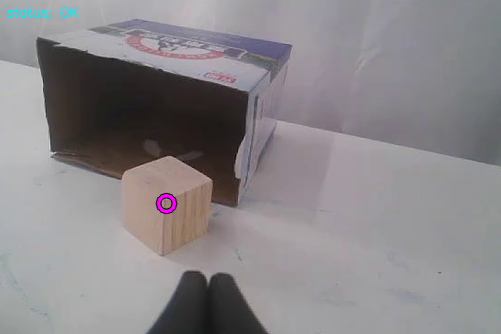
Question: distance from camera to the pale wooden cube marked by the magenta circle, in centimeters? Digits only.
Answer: 37.9

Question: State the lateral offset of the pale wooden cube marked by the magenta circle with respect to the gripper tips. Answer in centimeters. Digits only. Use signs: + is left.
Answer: +3.2

